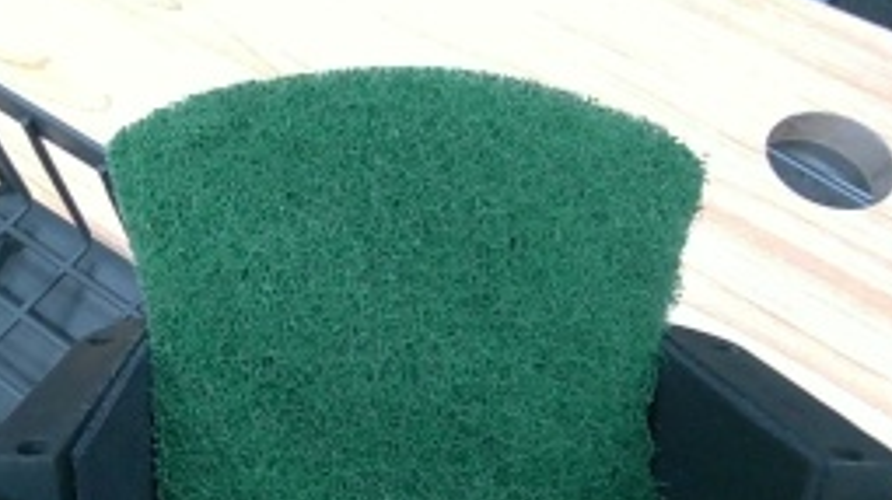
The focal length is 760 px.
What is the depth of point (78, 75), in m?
0.335
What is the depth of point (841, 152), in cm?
31.8
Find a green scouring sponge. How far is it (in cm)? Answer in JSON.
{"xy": [407, 229], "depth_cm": 7.8}
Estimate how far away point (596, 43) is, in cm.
33.5
